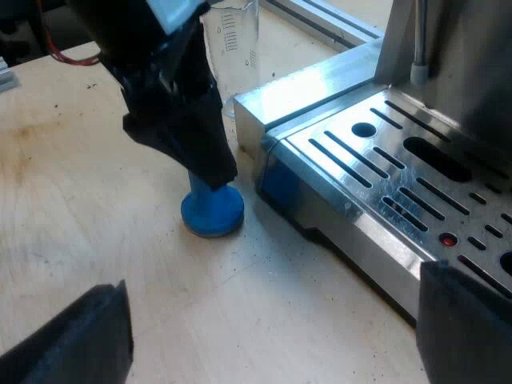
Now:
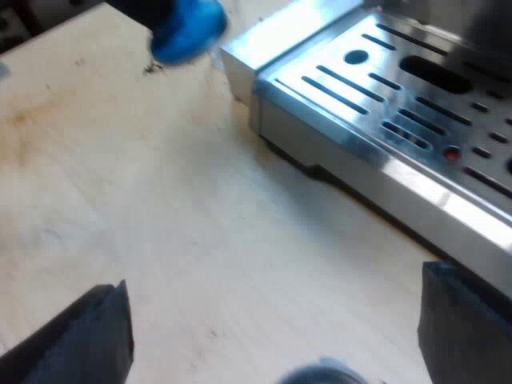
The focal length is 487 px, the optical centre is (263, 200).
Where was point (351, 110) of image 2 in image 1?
[354, 180]
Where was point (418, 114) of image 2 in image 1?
[418, 195]
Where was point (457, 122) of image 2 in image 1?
[455, 209]
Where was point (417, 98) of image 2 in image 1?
[418, 180]
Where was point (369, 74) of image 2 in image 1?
[374, 148]
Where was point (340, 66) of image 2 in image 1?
[347, 135]
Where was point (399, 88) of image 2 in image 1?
[402, 167]
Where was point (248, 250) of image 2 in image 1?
[236, 302]
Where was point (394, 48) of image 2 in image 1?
[400, 127]
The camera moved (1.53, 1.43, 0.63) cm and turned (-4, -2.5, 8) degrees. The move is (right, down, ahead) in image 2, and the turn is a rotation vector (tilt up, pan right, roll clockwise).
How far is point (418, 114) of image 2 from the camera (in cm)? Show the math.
Same point in image 1: (418, 195)
Lens distortion: small
Corrected for the turn = (418, 195) rotated by (4, 2.5, -8) degrees = (438, 137)
Disparity in y = 137 - 114 = 23 px
Pixels from centre = 137 - 200 = -63 px
Depth = (focal length * move down - pixels from centre * move ahead) / disparity = (487 * 1.43 - (-63) * 0.63) / 23 = (696.41 - (-39.69)) / 23 = 736.1 / 23 = 32.0 cm
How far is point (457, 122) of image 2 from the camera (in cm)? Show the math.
Same point in image 1: (455, 209)
Lens distortion: small
Corrected for the turn = (455, 209) rotated by (4, 2.5, -8) degrees = (478, 146)
Disparity in y = 146 - 122 = 24 px
Pixels from centre = 146 - 200 = -54 px
Depth = (focal length * move down - pixels from centre * move ahead) / disparity = (487 * 1.43 - (-54) * 0.63) / 24 = (696.41 - (-34.02)) / 24 = 730.43 / 24 = 30.4 cm
